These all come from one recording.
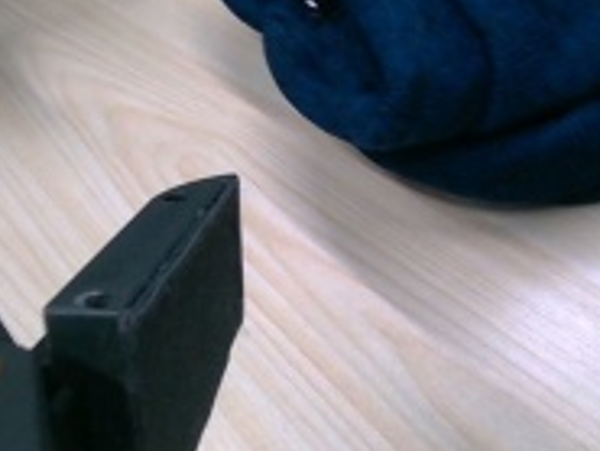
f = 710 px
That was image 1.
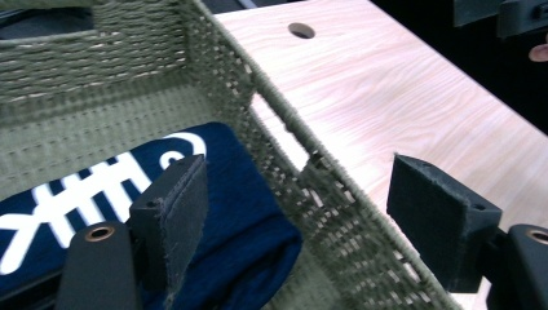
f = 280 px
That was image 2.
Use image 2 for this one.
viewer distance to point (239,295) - 20.0 cm
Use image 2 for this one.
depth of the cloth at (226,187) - 23.6 cm
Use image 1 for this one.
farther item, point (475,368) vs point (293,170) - point (293,170)
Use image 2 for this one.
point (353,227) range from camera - 19.7 cm
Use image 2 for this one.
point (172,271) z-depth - 7.3 cm
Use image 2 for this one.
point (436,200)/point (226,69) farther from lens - point (226,69)
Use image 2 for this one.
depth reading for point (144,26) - 30.1 cm
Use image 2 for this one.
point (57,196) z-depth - 19.4 cm
